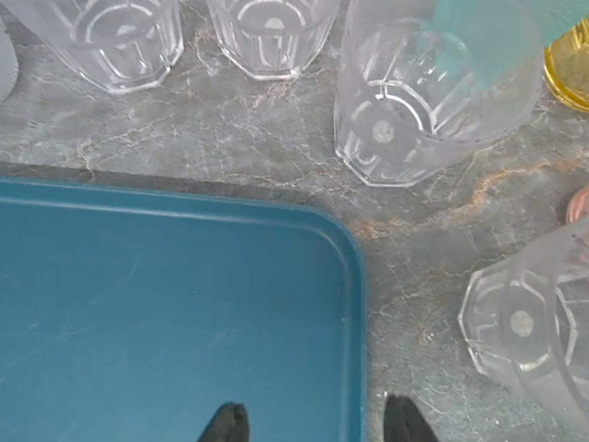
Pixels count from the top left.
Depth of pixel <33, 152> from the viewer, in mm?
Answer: Close to 231 mm.
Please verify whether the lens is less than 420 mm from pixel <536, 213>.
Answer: Yes
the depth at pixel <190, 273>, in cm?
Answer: 22.0 cm, roughly.
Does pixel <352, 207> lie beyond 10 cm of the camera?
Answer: Yes
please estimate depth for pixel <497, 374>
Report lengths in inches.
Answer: Roughly 7.9 in from the viewpoint.
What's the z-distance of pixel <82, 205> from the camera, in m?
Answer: Looks like 0.222 m.
